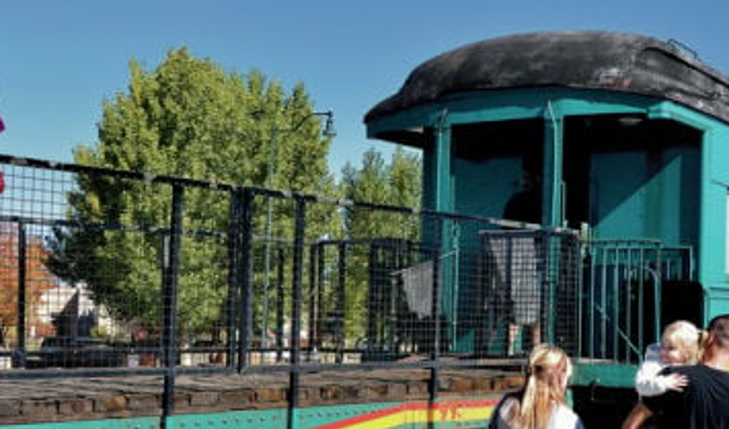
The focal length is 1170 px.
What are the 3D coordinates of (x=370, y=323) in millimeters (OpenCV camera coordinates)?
(45, 771, 8228)

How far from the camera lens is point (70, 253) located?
6.31m

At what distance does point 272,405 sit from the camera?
5.96 m

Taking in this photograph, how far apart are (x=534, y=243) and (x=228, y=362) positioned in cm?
261

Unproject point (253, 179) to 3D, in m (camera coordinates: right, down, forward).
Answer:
(-2.34, -0.73, 24.85)

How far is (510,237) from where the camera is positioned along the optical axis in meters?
8.21

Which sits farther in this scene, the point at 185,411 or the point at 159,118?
the point at 159,118

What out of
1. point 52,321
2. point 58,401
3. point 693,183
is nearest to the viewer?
point 58,401

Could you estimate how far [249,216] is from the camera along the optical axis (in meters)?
5.81

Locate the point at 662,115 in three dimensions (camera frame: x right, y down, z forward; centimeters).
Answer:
(216, -71, 842)

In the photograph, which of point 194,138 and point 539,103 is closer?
point 539,103

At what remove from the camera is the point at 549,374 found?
17.0 ft

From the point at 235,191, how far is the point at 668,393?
2.29 metres

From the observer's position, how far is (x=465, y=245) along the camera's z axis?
29.2 ft

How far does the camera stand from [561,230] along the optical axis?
817 centimetres

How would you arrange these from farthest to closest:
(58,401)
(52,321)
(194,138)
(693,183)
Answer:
1. (194,138)
2. (693,183)
3. (52,321)
4. (58,401)

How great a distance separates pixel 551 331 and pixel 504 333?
2.16ft

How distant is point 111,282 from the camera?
21.8ft

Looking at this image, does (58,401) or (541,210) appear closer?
(58,401)

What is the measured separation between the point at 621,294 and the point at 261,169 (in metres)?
16.9

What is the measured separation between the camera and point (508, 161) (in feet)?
31.4

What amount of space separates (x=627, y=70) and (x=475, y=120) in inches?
49.0

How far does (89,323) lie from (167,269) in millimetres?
837
